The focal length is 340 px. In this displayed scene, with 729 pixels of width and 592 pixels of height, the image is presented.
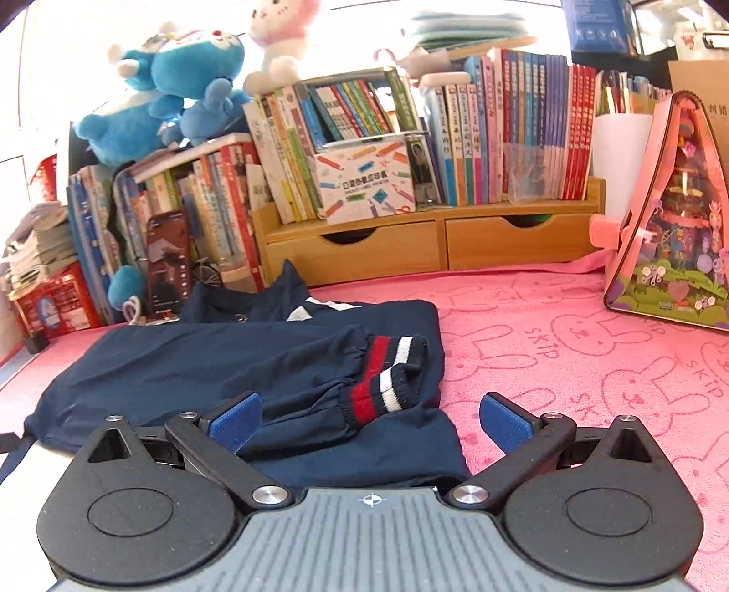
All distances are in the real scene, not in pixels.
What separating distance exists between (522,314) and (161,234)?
0.514m

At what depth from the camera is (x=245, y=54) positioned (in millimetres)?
406

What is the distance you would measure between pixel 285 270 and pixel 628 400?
1.238ft

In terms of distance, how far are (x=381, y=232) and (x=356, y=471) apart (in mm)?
325

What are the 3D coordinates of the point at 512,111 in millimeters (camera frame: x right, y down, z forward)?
(191, -278, 379)

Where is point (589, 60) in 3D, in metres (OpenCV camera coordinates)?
(0.316, -0.370, 0.316)

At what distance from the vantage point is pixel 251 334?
32.2 centimetres

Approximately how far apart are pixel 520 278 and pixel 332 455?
0.333 m

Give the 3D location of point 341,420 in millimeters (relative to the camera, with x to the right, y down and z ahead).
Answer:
(-20, 69, 215)

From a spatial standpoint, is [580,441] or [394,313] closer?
[580,441]

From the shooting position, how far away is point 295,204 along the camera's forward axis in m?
0.489

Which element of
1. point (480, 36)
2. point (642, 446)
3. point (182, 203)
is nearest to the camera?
point (642, 446)

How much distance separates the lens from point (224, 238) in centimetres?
48.3

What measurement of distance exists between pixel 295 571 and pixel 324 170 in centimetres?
42.3

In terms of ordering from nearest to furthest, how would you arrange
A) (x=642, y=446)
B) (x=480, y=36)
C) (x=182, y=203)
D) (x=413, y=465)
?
(x=642, y=446) → (x=413, y=465) → (x=480, y=36) → (x=182, y=203)

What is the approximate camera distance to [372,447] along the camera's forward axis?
0.605ft

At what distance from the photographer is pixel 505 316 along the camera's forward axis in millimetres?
337

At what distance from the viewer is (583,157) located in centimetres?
38.9

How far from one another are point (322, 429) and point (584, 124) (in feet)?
1.676

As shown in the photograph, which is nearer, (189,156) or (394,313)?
(394,313)

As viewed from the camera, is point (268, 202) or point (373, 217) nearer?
point (373, 217)

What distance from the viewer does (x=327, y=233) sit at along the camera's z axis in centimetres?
44.2

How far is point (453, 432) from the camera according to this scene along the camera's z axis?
187mm
